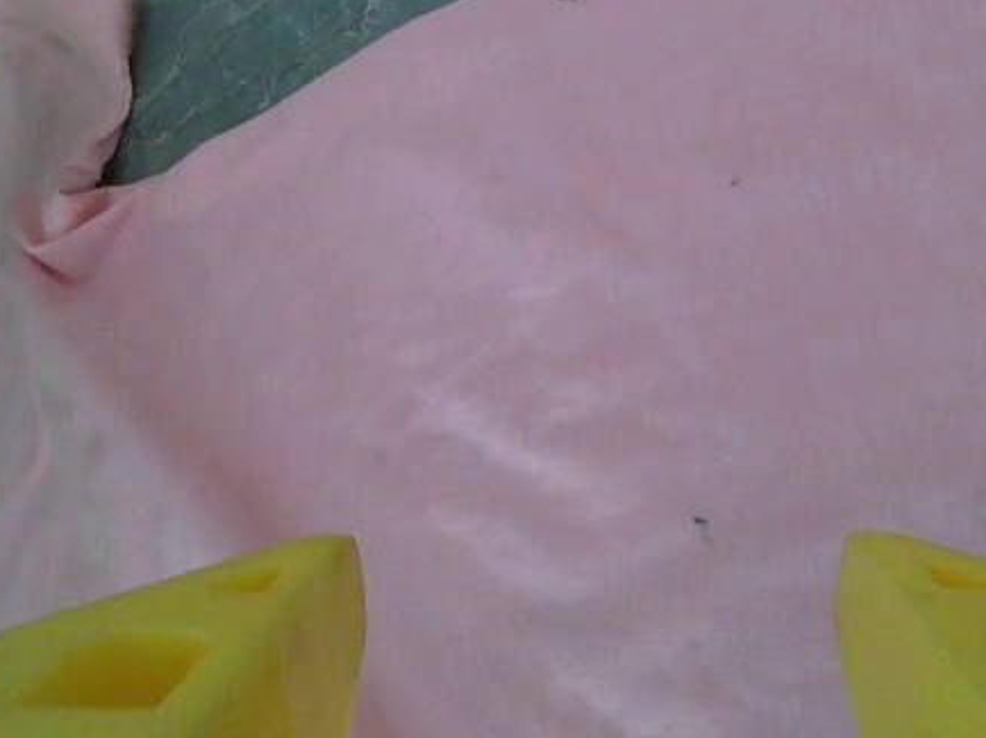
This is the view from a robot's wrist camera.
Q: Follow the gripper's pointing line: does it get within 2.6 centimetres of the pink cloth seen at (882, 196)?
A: No.
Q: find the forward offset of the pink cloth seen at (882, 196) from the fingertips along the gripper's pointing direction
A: Roughly 111 millimetres.
